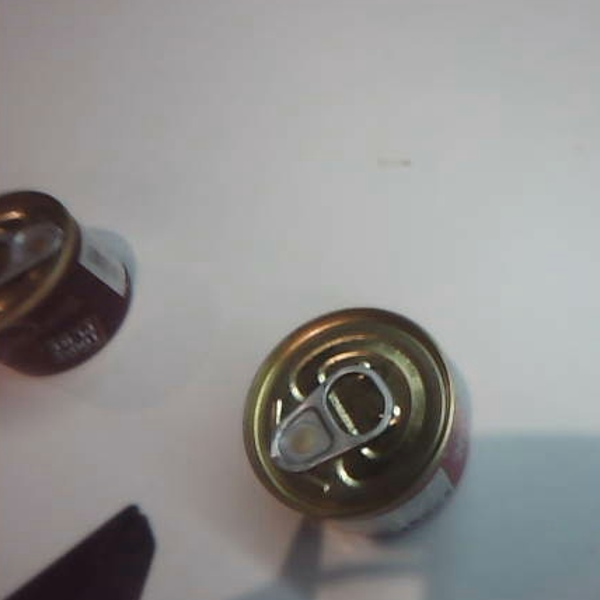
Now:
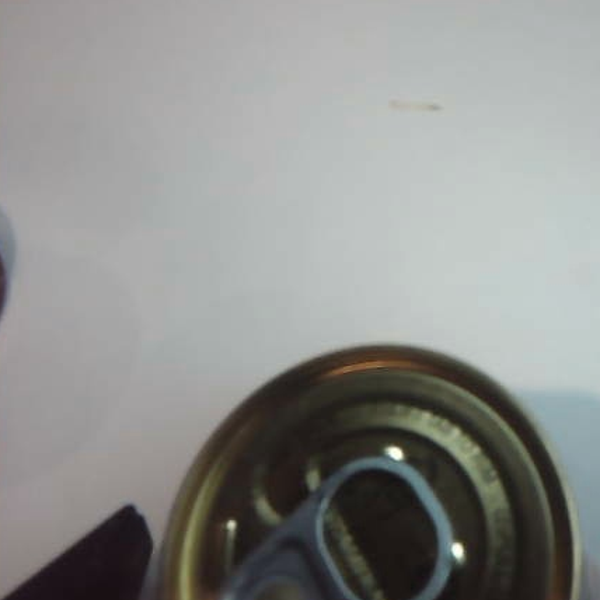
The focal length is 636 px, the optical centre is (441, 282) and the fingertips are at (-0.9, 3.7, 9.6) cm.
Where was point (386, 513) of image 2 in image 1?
[361, 394]
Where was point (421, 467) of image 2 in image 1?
[378, 370]
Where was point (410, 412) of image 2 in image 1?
[373, 343]
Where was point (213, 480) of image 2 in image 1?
[271, 376]
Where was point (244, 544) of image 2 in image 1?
[286, 411]
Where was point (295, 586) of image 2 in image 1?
[312, 429]
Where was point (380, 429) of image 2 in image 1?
[358, 353]
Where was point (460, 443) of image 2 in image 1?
[400, 358]
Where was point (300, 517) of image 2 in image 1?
[315, 396]
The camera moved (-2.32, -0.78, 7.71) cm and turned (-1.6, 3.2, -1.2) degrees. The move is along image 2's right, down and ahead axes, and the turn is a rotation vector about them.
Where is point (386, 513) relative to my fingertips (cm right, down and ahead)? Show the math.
Same point in image 1: (361, 394)
Lens distortion: small
Corrected for the turn = (361, 394) rotated by (1.6, -3.2, 1.2) degrees = (323, 375)
Parallax in y = 375 − 513 = -138 px
Pixels from centre = 375 − 282 = 93 px
Depth = (focal length × move down − pixels from centre × move ahead) ÷ parallax = (636 × (-0.78) − 93 × 7.71) ÷ (-138) = (-496.08 − 717.03) ÷ (-138) = -1213.11 ÷ (-138) = 8.8 cm
Right of the camera = (x − centre x) × depth ÷ focal length = (386 − 441) × 8.8 ÷ 636 = -0.8 cm
Down from the camera = (y − centre y) × depth ÷ focal length = (513 − 282) × 8.8 ÷ 636 = 3.2 cm
Offset = (right, down, depth) − fingertips = (-0.8, 3.2, 8.8) − (-0.9, 3.7, 9.6) = (0.1, -0.5, -0.8) cm
Between the fingers? yes
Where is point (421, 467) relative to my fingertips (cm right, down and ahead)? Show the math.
Same point in image 1: (378, 370)
Lens distortion: small
Corrected for the turn = (378, 370) rotated by (1.6, -3.2, 1.2) degrees = (341, 351)
Parallax in y = 351 − 467 = -116 px
Pixels from centre = 351 − 282 = 69 px
Depth = (focal length × move down − pixels from centre × move ahead) ÷ parallax = (636 × (-0.78) − 69 × 7.71) ÷ (-116) = (-496.08 − 531.99) ÷ (-116) = -1028.07 ÷ (-116) = 8.9 cm
Right of the camera = (x − centre x) × depth ÷ focal length = (421 − 441) × 8.9 ÷ 636 = -0.3 cm
Down from the camera = (y − centre y) × depth ÷ focal length = (467 − 282) × 8.9 ÷ 636 = 2.6 cm
Offset = (right, down, depth) − fingertips = (-0.3, 2.6, 8.9) − (-0.9, 3.7, 9.6) = (0.6, -1.1, -0.7) cm
Between the fingers? maybe
